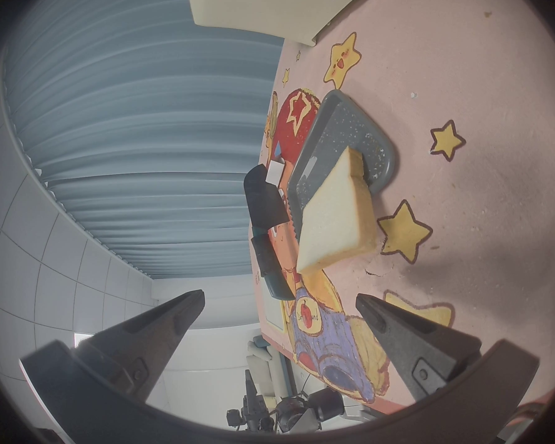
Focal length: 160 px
> Say which is nearer to the lens: the bread at column 338, row 221 or the spot at pixel column 285, row 252. Tell me briefly.
The bread at column 338, row 221, by the look of it.
> Which has the larger depth value, the spot at pixel column 302, row 282 or the spot at pixel column 339, row 250? Tell me briefly.
Looks like the spot at pixel column 302, row 282.
> Compute the depth of the spot at pixel column 228, row 313 in camera coordinates. Measure in metres. Tell me briefly.
3.277m or so.
> Along the viewing direction, how far away is the spot at pixel column 418, row 295? Measure in metres. Tell me briefly.
Approximately 0.071m.
> Camera distance of the spot at pixel column 374, row 196? Measure in metres. Tell me briefly.
It's roughly 0.103m from the lens.
> Not the pixel distance, the real one: how far is the spot at pixel column 209, row 251 from the bread at column 338, row 221? Measure in metres. Tell me briefly.
~2.448m
> The spot at pixel column 209, row 251 is how far from the camera? Measure in metres. Tell me briefly.
Estimated at 2.272m.
